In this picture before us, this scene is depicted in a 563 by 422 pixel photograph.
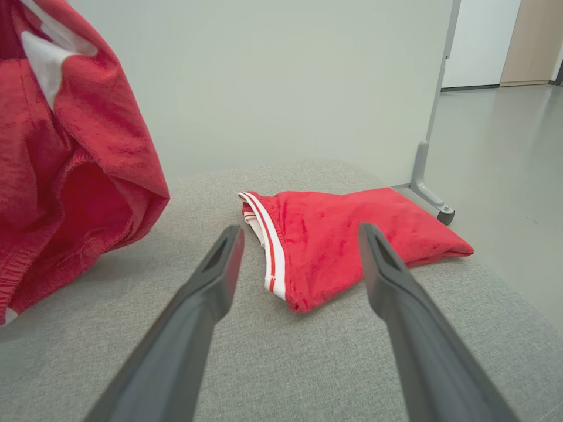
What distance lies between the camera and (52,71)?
0.19m

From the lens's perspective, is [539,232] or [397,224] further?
[539,232]

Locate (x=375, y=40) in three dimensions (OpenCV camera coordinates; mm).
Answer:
(260, -474, 782)

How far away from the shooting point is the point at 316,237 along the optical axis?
280mm

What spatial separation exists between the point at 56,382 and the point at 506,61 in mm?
4433

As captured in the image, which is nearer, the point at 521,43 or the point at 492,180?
the point at 492,180

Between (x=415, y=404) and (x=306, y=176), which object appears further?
(x=306, y=176)

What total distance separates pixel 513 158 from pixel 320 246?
1.74m

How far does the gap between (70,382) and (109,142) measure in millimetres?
173

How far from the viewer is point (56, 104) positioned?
195 mm

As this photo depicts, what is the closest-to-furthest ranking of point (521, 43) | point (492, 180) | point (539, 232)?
point (539, 232) → point (492, 180) → point (521, 43)

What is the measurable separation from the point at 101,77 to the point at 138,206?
0.10 metres

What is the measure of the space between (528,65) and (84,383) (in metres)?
4.71

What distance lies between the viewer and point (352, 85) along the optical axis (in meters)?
0.83

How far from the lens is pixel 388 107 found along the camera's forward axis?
89.5 cm

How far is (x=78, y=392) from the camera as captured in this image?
0.20m

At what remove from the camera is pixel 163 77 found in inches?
27.60

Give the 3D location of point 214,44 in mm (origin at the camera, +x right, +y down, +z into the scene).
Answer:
(-163, -403, 693)

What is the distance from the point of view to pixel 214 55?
0.70 meters

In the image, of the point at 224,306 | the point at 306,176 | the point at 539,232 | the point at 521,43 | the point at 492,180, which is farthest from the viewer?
the point at 521,43

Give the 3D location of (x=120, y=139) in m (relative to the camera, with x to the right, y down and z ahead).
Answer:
(-0.119, -0.052, 0.213)

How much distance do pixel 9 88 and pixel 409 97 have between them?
3.166ft

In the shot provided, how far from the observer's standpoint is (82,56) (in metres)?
0.19
